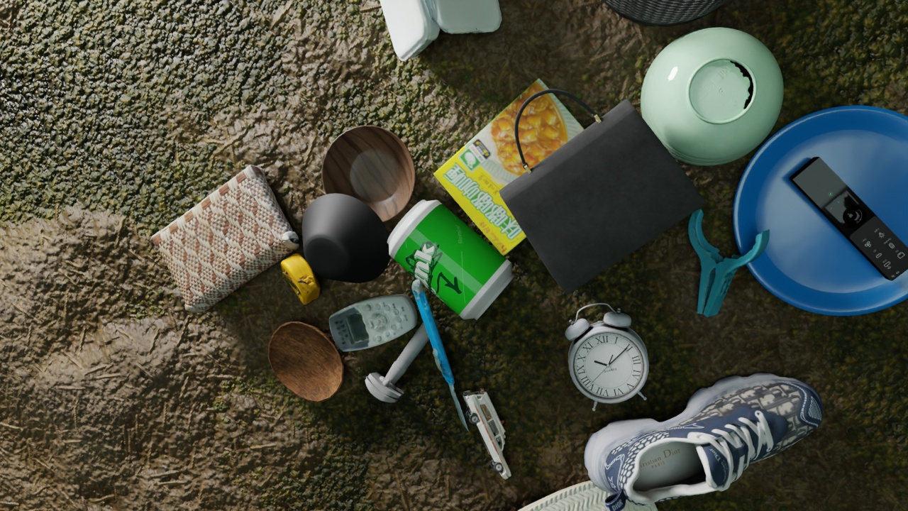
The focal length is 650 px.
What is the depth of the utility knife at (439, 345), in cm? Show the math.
Edges: (416, 278), (465, 429)
Physical span across the view ≈ 19.4 cm
Span in pixels = √((465 − 416)² + (429 − 278)²) = 159 px
Depth = focal length × physical span ÷ span in pixels = 650 × 19.4 ÷ 159 = 79.3 cm
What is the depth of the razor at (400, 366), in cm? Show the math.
Edges: (370, 393), (428, 338)
Physical span across the view ≈ 10.0 cm
Span in pixels = √((428 − 370)² + (393 − 338)²) = 80 px
Depth = focal length × physical span ÷ span in pixels = 650 × 10.0 ÷ 80 = 81.2 cm
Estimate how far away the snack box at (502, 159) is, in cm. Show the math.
Edges: (467, 216), (576, 119)
Physical span across the view ≈ 17.2 cm
Span in pixels = √((576 − 467)² + (216 − 119)²) = 146 px
Depth = focal length × physical span ÷ span in pixels = 650 × 17.2 ÷ 146 = 76.6 cm
